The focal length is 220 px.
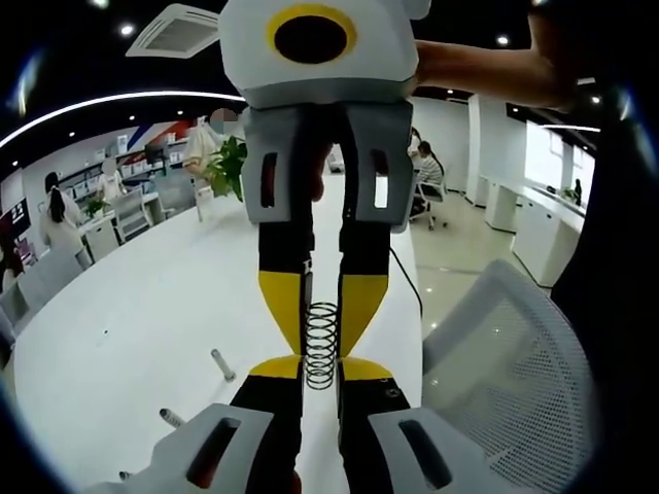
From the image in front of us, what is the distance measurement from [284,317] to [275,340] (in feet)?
0.776

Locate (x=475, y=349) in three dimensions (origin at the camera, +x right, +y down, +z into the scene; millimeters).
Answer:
(195, 121, 215)

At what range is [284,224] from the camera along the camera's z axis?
0.095m

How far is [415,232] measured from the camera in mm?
2763

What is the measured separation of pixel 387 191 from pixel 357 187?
1.3 centimetres

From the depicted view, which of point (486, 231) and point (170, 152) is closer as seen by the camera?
point (486, 231)

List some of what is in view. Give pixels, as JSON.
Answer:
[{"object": "spring", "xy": [321, 345]}]

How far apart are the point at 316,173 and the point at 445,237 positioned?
2971 mm

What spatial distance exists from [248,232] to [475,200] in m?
4.819

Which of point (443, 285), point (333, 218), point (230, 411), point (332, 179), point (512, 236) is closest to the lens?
point (230, 411)

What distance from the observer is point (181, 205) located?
2091 mm

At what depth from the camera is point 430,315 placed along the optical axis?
1.430 meters

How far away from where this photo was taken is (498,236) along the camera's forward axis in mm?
2599

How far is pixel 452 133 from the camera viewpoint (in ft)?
13.333

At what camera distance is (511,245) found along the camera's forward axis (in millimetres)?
2330

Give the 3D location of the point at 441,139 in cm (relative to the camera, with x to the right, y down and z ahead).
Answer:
(285.6, -287.4, 423.4)

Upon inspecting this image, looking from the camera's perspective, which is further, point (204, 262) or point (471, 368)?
point (204, 262)

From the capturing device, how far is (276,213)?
3.72 inches
